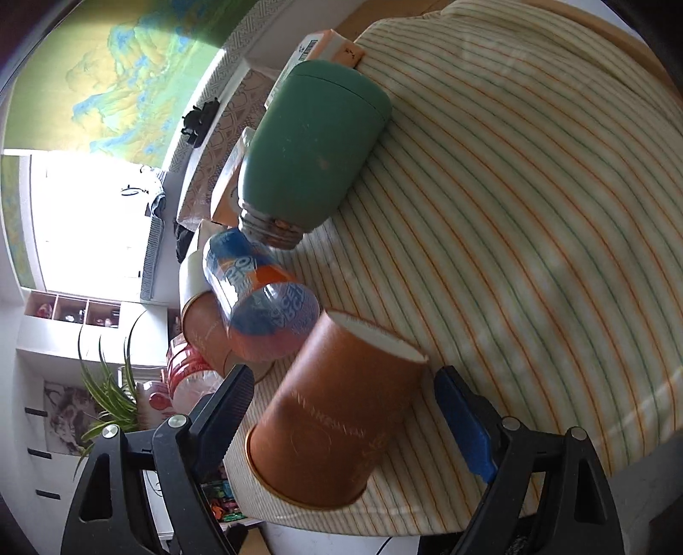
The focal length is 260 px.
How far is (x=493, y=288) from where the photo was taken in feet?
0.34

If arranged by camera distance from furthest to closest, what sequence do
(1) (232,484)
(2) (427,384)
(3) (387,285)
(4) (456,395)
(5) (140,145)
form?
1. (5) (140,145)
2. (1) (232,484)
3. (3) (387,285)
4. (2) (427,384)
5. (4) (456,395)

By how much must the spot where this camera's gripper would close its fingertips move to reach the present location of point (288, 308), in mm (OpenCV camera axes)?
(-36, -28, 39)

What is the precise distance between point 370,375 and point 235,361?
0.14 meters

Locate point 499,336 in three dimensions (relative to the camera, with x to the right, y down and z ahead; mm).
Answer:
(68, 18, 98)

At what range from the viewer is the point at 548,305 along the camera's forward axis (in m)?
0.08

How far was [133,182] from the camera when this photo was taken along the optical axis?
1699mm

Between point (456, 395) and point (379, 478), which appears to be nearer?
point (456, 395)

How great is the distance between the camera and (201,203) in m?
0.93

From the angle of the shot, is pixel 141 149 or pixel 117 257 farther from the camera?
pixel 117 257

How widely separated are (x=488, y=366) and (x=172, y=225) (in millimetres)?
2082

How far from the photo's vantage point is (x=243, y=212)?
0.523ft

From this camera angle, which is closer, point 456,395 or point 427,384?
point 456,395

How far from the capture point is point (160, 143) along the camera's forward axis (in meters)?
1.11

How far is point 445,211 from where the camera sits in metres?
0.12

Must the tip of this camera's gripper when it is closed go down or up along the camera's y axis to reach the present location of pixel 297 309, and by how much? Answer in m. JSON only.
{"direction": "up", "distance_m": 0.027}

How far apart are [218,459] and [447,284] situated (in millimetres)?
122

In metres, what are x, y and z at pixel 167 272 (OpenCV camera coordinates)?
(-1.533, -0.205, 1.925)

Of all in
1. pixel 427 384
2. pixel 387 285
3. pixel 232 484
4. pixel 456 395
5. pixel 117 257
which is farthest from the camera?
pixel 117 257

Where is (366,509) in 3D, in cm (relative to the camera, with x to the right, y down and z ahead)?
(1.6, 14.4, 13.2)

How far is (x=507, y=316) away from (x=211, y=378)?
262 millimetres

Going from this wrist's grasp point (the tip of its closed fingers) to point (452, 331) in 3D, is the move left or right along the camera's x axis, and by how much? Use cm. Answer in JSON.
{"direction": "right", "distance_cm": 5.1}

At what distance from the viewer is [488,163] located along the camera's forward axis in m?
0.10

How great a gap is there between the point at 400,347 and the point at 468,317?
0.113 ft

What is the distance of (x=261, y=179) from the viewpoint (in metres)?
0.14

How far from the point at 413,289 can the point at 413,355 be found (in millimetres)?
39

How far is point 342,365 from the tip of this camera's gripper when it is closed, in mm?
29
